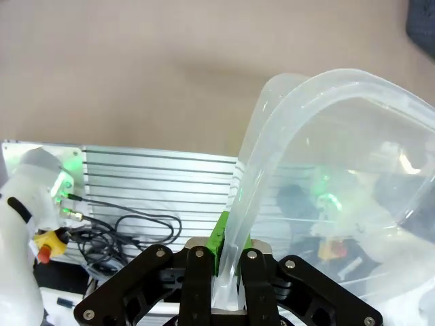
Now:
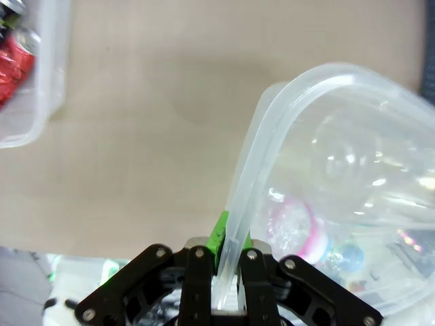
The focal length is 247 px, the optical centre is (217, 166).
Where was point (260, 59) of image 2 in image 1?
out of view
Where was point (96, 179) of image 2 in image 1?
[56, 44]
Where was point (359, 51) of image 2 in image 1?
out of view
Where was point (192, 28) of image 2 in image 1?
out of view
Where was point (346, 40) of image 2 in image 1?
out of view
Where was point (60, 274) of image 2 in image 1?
[11, 177]
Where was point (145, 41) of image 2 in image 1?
out of view
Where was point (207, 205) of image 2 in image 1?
[161, 77]
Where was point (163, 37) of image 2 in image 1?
out of view
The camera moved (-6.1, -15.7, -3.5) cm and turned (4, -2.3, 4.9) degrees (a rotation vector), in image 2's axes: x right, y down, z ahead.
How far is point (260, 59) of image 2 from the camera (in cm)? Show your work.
Match in image 1: out of view, so can't triangulate
Depth ≈ 29.7 cm
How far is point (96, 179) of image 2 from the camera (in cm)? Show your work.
Match in image 1: (56, 44)
Lens distortion: too large to triangulate
Depth ≈ 32.8 cm
